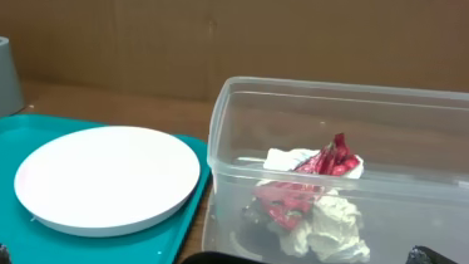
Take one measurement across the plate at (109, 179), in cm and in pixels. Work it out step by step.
Actual span ≈ 17.9 cm
Edge pixels: (14, 181), (197, 181)
Apparent span = 197 − 14 = 183 px
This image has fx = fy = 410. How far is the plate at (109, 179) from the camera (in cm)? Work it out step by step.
Distance = focal length × actual span ÷ apparent span = 410 × 17.9 ÷ 183 = 40.1 cm
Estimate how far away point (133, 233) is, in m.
0.365
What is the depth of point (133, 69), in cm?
66.0
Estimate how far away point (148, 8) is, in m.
0.609
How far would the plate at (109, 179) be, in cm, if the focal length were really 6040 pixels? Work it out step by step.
Distance = focal length × actual span ÷ apparent span = 6040 × 17.9 ÷ 183 = 590.8 cm
